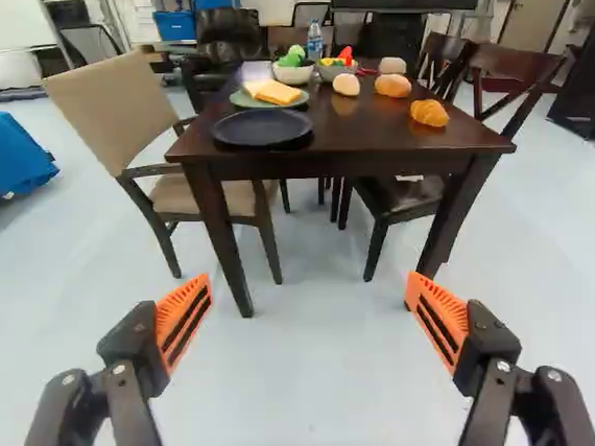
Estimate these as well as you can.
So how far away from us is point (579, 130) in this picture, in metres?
About 2.27 m.

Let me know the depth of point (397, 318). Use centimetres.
Around 93 cm.

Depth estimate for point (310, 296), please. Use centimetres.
Close to 102 cm.

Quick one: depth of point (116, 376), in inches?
Approximately 4 in.

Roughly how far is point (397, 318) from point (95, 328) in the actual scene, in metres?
1.15 m or so.

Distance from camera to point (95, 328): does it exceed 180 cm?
no

